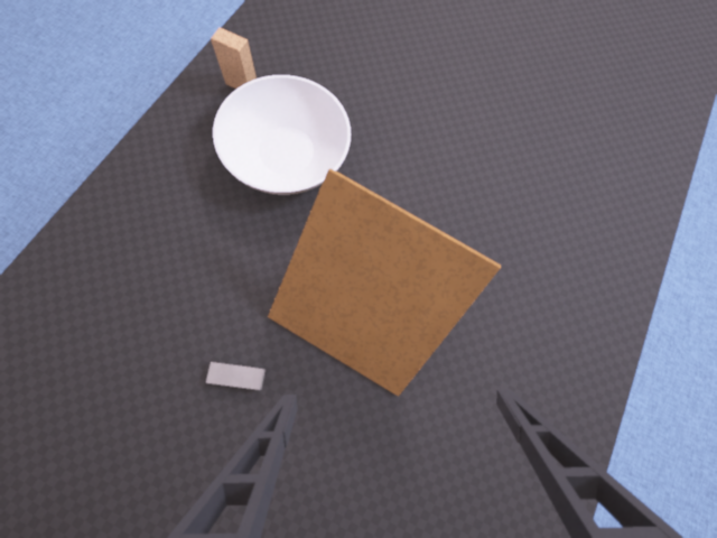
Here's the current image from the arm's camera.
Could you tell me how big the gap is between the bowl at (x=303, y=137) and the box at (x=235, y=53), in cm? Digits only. 1.7
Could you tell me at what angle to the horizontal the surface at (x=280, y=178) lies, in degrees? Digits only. 26
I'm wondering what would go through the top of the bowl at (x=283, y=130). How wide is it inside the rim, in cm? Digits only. 14.3
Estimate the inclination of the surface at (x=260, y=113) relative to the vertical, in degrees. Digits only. 57
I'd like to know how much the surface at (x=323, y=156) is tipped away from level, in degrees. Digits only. 28
